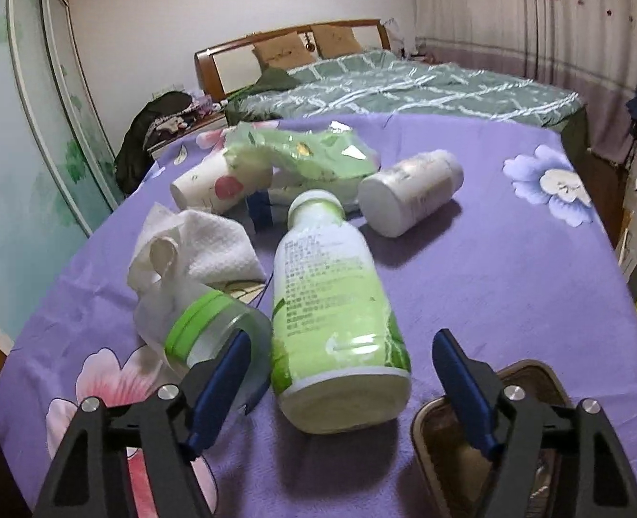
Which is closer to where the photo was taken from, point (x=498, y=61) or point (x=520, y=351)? Point (x=520, y=351).
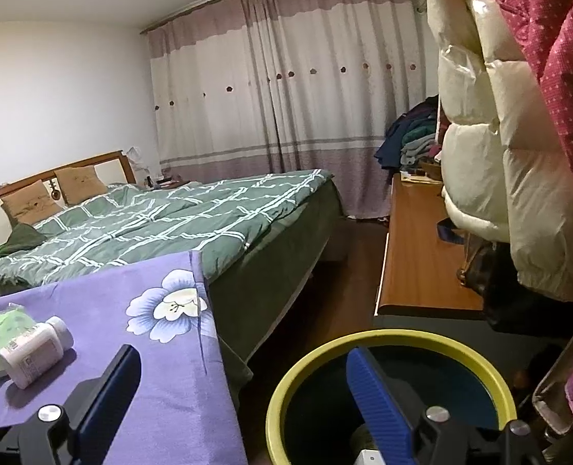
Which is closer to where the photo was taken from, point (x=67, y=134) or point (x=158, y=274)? Point (x=158, y=274).
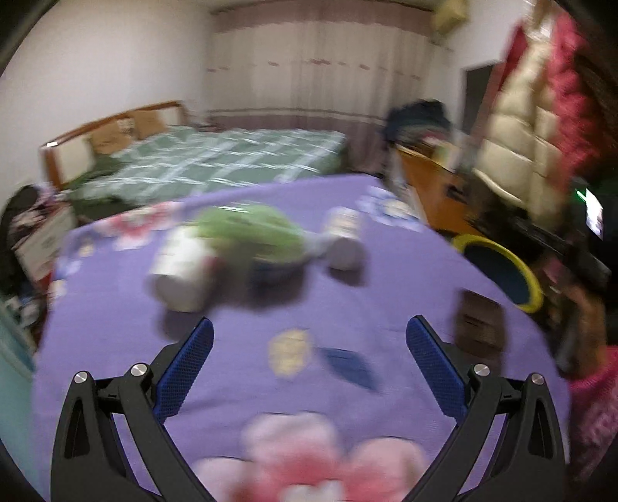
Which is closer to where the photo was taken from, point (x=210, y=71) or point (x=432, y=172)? Point (x=432, y=172).
